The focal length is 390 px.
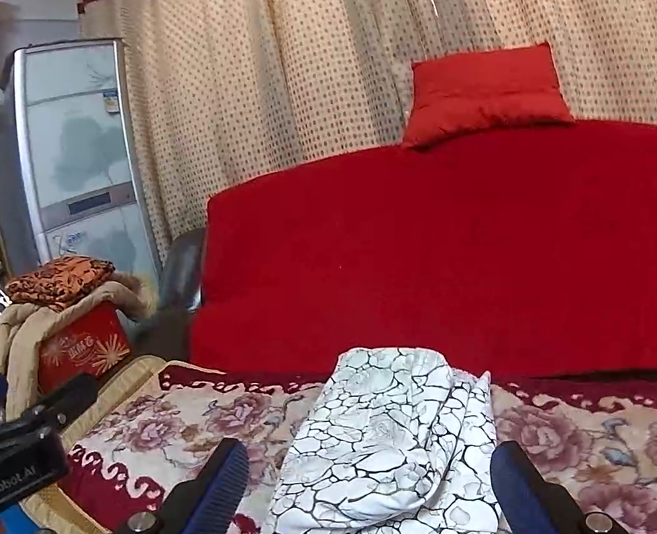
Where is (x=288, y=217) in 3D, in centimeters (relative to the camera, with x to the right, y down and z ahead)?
(-10.4, -12.8, 100.0)

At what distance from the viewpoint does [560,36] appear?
793 millimetres

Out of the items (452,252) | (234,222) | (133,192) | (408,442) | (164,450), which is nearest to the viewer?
(408,442)

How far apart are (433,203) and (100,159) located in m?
1.251

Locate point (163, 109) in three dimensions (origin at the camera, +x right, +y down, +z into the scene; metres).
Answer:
(-0.653, -0.644, 1.348)

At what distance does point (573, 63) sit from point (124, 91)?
63.25 inches

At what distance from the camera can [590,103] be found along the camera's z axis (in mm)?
816

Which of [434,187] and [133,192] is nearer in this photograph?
[434,187]

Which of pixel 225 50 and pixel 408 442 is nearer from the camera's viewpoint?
pixel 408 442

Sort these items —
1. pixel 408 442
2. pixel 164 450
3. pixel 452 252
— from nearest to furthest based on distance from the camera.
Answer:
1. pixel 408 442
2. pixel 164 450
3. pixel 452 252

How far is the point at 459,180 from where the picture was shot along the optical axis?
784 mm

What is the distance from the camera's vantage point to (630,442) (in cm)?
34.0

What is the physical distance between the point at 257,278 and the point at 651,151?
38.72 inches

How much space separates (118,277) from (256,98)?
0.715 m

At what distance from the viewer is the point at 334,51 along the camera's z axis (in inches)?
42.00

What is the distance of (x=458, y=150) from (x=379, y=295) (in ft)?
1.219

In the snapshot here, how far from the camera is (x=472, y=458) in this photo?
0.326m

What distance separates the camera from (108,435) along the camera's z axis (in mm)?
685

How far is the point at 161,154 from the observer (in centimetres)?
141.3

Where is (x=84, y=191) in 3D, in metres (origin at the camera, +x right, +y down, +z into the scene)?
(-0.918, -0.323, 1.239)

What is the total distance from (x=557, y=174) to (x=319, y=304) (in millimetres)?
584

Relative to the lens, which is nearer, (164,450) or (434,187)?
(164,450)

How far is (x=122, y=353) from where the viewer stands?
96.9 cm
